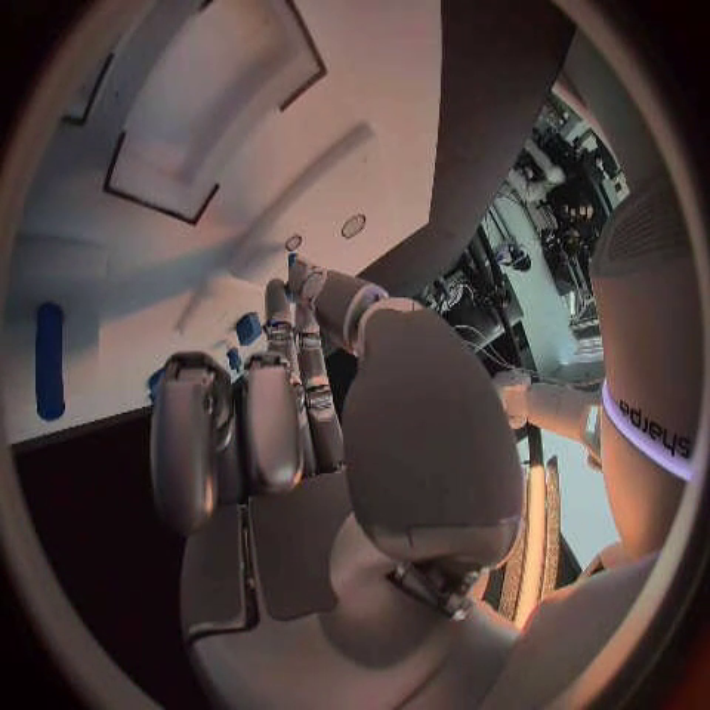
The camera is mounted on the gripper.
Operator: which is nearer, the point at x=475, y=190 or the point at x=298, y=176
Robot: point at x=298, y=176
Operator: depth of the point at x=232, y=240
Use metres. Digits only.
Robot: 0.098
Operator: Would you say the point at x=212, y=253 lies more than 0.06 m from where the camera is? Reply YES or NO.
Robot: YES
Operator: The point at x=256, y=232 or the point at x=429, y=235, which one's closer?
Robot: point at x=256, y=232
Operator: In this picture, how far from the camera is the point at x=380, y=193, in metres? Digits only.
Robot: 0.134
